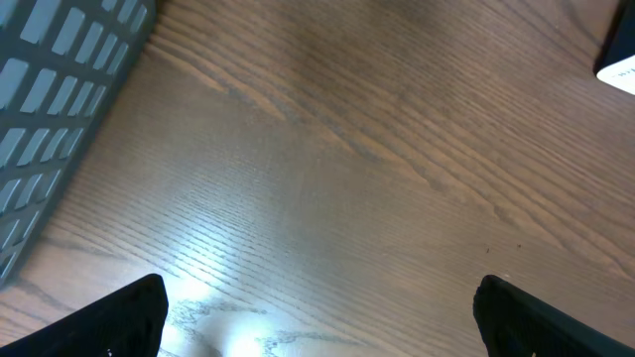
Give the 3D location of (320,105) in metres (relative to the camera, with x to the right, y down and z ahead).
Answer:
(0.001, -0.072, 0.315)

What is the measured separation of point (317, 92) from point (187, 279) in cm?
22.2

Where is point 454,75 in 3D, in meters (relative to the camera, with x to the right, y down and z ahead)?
(0.138, -0.106, 0.329)

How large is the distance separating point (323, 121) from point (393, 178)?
9.1 centimetres

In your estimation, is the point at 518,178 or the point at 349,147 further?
the point at 518,178

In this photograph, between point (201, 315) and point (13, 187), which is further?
point (201, 315)

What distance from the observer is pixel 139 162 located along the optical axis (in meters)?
0.299

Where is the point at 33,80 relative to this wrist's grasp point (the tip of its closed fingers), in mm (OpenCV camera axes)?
(-150, -85, 72)

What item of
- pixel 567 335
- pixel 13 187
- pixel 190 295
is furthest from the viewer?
pixel 190 295

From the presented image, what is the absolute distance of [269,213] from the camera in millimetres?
318

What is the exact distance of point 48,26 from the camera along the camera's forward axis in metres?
0.159

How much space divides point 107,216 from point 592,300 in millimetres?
534

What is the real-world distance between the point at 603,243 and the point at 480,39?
27.5cm

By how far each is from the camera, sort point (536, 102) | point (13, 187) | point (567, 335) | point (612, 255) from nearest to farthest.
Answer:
point (567, 335), point (13, 187), point (536, 102), point (612, 255)

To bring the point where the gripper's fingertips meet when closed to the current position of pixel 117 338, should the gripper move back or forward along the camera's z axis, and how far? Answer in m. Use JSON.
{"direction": "back", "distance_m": 0.021}

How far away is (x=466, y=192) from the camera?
34.2 centimetres

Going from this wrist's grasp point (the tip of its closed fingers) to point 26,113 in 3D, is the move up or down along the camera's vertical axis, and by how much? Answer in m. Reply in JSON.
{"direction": "up", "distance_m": 0.070}

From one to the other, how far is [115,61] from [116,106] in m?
0.057

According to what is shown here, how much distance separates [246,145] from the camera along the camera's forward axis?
1.017 feet

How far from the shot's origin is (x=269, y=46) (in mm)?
305

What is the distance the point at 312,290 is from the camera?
330 mm

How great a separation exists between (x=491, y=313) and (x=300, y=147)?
0.815ft

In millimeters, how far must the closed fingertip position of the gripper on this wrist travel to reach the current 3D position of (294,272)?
240

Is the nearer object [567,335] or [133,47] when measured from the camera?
[567,335]

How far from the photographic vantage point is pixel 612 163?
360 mm

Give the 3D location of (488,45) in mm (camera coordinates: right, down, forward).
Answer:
(174, -138, 330)

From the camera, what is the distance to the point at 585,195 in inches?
14.16
